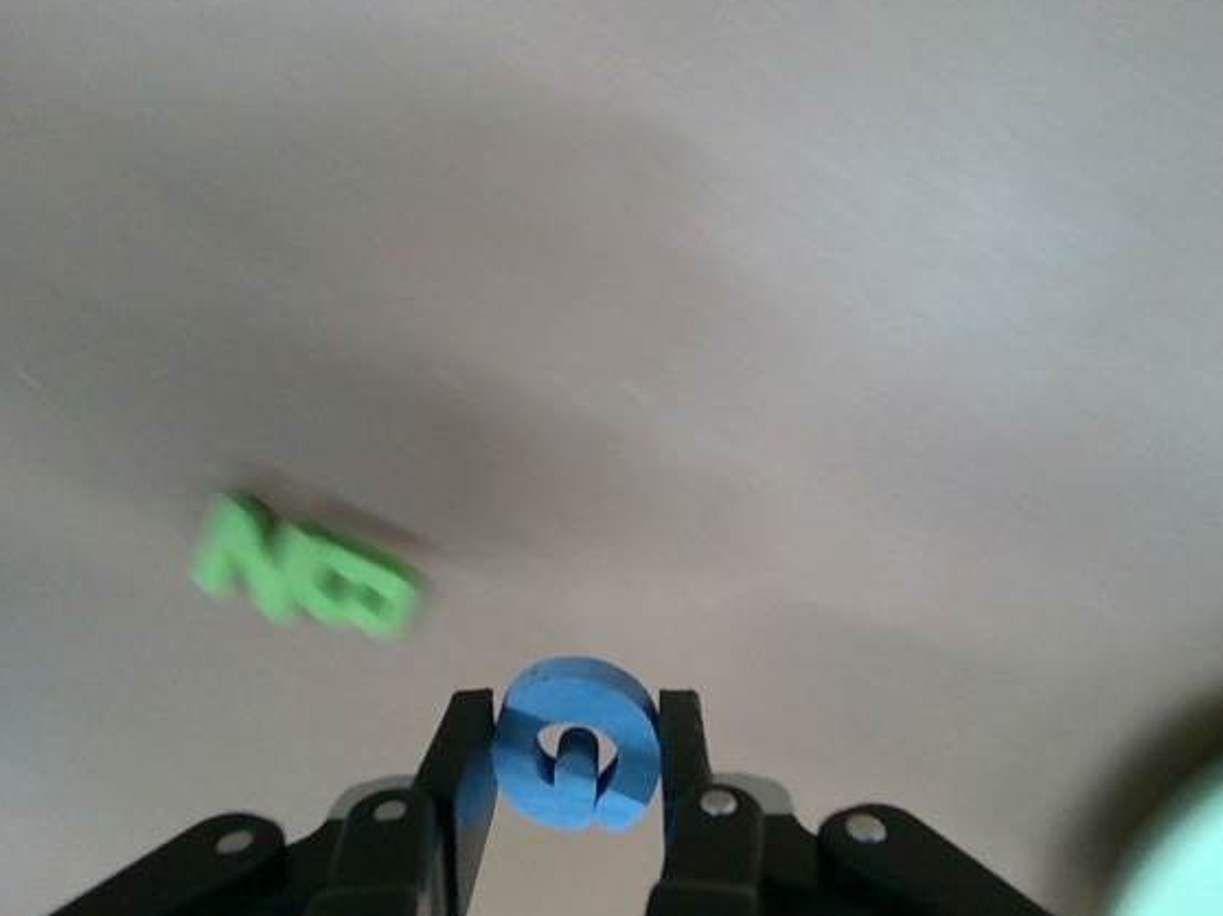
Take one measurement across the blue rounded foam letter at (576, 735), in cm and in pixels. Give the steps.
Real size ≈ 2.9 cm
Edges: (576, 658), (576, 827)
Apparent size = 827 − 658 = 169 px
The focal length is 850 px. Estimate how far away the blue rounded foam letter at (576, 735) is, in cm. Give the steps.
Distance = focal length × real size ÷ apparent size = 850 × 2.9 ÷ 169 = 14.6 cm
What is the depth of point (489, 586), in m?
0.256
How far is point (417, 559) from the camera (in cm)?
25.4
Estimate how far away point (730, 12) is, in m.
0.208
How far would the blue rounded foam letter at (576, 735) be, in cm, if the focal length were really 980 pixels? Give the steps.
Distance = focal length × real size ÷ apparent size = 980 × 2.9 ÷ 169 = 16.8 cm
